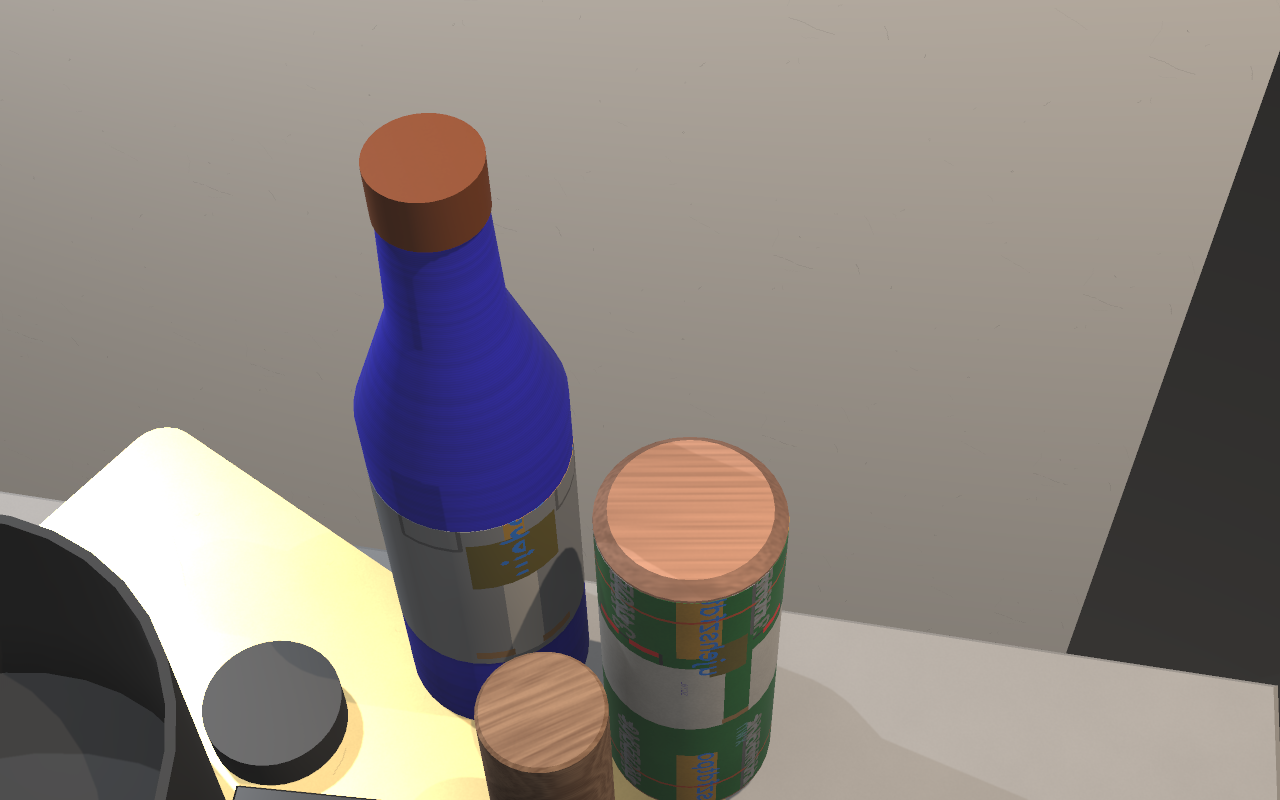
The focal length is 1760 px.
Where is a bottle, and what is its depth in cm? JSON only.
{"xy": [464, 423], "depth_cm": 46.1}
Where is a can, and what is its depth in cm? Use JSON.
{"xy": [690, 614], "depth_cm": 46.3}
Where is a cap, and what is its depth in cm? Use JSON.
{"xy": [275, 712], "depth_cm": 56.9}
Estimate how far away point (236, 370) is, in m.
1.119
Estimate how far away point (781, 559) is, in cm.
47.0
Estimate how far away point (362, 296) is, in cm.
103.4
